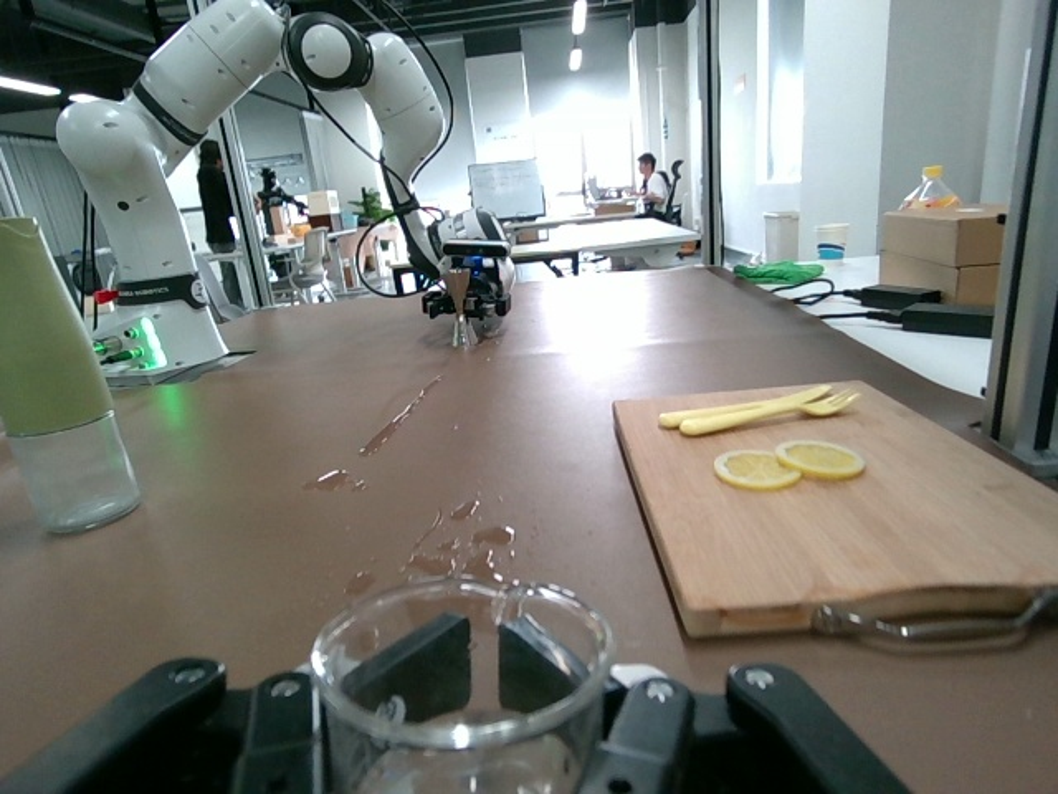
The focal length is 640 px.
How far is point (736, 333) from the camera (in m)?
0.906
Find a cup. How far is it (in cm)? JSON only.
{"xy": [357, 710], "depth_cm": 9.5}
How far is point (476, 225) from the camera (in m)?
1.051
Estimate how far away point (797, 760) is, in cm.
8.8
